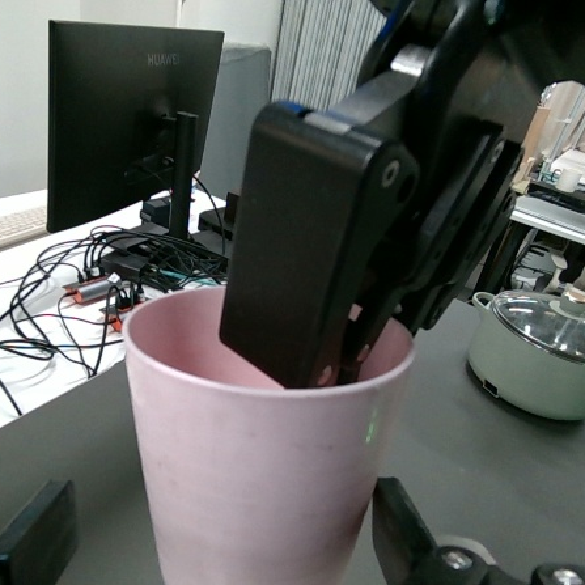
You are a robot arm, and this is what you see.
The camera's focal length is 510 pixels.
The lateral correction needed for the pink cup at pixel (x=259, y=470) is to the right.
